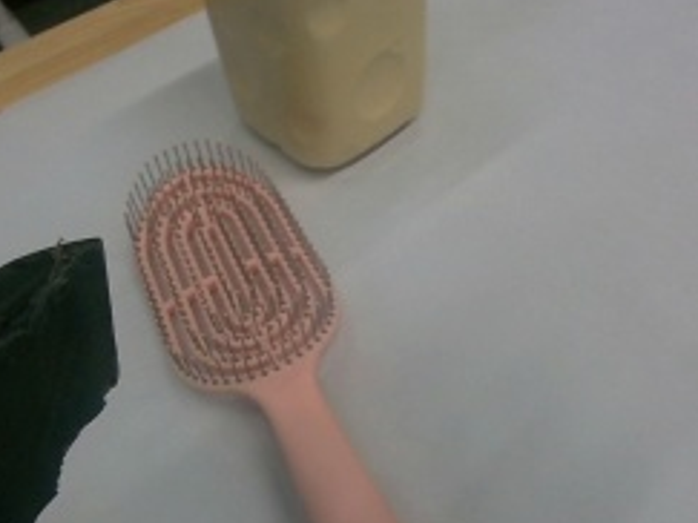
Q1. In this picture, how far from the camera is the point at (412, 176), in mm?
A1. 307 millimetres.

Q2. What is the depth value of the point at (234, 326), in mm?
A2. 248 millimetres.

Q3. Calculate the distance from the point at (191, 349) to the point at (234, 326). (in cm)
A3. 2.0 centimetres.

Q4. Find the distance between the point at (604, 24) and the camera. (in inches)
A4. 14.6 inches.

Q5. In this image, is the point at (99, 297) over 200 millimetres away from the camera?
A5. No.

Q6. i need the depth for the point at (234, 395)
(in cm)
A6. 24.6 centimetres.

